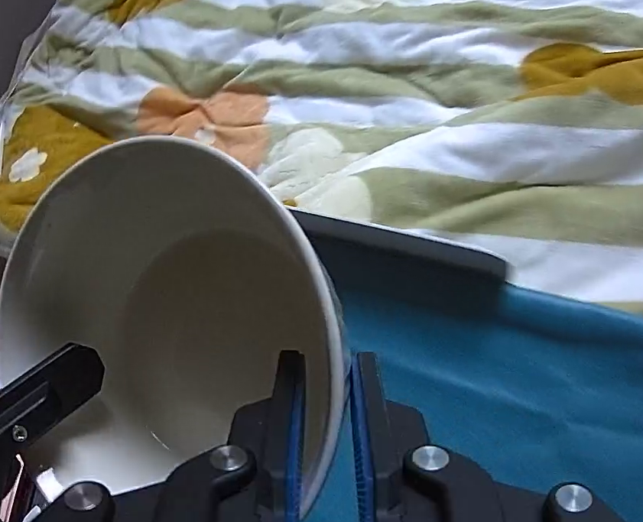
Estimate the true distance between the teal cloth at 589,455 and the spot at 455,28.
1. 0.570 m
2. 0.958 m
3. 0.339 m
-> 1.
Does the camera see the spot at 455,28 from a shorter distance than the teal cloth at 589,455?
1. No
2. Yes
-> 1.
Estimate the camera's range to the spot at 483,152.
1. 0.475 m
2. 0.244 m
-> 1.
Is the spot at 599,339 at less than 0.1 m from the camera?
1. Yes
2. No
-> 2.
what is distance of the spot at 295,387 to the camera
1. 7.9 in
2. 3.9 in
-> 2.
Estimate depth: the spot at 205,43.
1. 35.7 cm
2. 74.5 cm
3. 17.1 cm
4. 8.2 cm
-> 2.
